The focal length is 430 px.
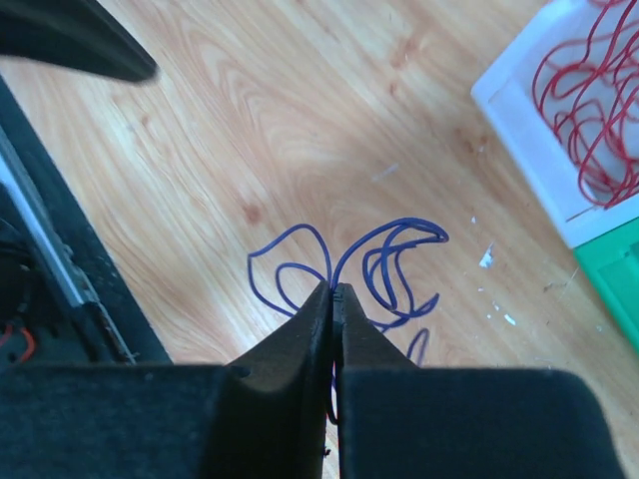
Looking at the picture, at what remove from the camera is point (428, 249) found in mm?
294

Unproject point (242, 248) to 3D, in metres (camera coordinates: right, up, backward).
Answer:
(-0.057, -0.007, -0.331)

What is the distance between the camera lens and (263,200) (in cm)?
33.2

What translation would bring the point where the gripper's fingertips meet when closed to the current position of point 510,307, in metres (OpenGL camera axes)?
(0.120, -0.026, -0.124)

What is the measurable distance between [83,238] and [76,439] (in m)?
0.404

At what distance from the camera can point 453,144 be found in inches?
11.82

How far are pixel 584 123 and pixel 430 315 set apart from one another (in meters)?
0.164

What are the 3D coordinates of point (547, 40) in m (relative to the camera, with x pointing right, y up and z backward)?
(0.129, 0.113, -0.231)

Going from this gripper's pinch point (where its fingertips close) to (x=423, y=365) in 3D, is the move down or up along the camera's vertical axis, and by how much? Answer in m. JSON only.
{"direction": "down", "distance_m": 0.066}

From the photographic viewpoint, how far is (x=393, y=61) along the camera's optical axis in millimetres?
322

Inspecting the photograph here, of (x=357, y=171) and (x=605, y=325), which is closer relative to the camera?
(x=605, y=325)

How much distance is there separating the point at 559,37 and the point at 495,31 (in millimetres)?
83

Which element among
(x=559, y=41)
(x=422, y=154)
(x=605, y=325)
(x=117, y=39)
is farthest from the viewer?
(x=422, y=154)

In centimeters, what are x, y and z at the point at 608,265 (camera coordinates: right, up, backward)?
(16.2, -1.5, -22.7)

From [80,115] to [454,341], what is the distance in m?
0.365

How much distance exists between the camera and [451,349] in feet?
0.917

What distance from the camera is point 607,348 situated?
0.254 meters

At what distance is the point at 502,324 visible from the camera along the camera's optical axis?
27.3 cm

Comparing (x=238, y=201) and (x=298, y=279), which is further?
(x=238, y=201)

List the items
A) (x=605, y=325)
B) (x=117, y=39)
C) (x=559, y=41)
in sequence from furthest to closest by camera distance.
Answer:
(x=605, y=325) > (x=559, y=41) > (x=117, y=39)

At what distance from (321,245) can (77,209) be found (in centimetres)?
22.5

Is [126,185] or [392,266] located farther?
[126,185]

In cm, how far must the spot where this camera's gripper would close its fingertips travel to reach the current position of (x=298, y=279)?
16.8

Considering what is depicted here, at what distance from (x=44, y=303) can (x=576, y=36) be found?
42.4 cm

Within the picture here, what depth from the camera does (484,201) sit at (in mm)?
288

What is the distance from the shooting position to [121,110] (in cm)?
38.1

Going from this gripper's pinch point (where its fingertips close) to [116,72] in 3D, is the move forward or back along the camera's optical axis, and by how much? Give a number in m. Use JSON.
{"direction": "back", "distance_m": 0.038}
